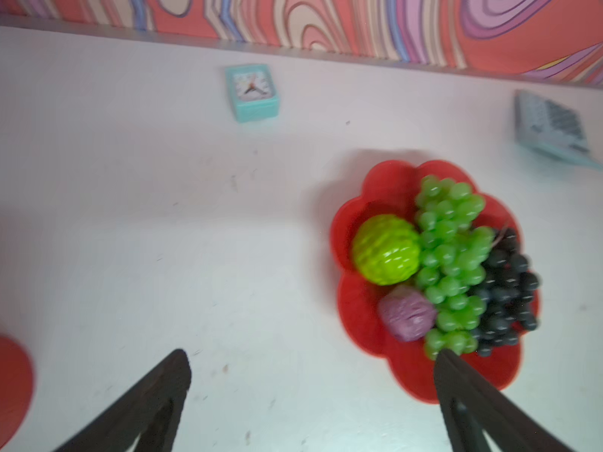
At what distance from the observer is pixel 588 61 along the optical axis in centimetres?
46.6

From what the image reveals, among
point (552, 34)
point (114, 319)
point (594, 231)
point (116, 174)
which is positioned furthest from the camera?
point (552, 34)

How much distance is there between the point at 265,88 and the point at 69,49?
27.3 cm

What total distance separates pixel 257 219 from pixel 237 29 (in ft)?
0.955

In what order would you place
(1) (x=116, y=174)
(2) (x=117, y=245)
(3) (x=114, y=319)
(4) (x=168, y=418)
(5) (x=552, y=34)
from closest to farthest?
(4) (x=168, y=418) → (3) (x=114, y=319) → (2) (x=117, y=245) → (1) (x=116, y=174) → (5) (x=552, y=34)

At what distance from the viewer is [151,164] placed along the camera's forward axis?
0.321 metres

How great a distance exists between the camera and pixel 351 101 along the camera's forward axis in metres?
0.391

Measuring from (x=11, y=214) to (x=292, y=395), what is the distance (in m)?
0.355

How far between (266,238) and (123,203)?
17.1 cm

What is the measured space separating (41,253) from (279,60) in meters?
0.380

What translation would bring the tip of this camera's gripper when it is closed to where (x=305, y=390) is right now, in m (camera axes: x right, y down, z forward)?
(0.002, 0.116, 0.178)

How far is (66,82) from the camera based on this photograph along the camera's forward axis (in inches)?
13.28

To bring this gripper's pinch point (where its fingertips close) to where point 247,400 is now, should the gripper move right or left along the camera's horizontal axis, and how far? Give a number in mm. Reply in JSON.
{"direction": "left", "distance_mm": 58}

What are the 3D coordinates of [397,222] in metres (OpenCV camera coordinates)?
(0.107, -0.004, 0.277)

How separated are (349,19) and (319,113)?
152mm

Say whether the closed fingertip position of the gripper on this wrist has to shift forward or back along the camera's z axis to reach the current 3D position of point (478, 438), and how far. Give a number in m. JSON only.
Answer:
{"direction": "back", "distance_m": 0.018}

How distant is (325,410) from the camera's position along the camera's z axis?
271 millimetres

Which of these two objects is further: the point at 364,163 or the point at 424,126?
the point at 424,126

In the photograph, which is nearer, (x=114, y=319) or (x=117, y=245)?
(x=114, y=319)

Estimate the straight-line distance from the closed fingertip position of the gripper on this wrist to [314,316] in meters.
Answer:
0.206

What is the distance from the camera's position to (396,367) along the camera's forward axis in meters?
0.251

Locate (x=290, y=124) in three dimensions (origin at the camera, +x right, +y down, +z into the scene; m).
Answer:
(-0.015, -0.138, 0.364)

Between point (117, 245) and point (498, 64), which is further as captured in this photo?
point (498, 64)

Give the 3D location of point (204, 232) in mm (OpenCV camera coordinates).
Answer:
(-115, 7, 306)

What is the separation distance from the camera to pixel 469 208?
0.259m

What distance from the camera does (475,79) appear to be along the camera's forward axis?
44.3 centimetres

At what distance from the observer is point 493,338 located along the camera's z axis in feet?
0.872
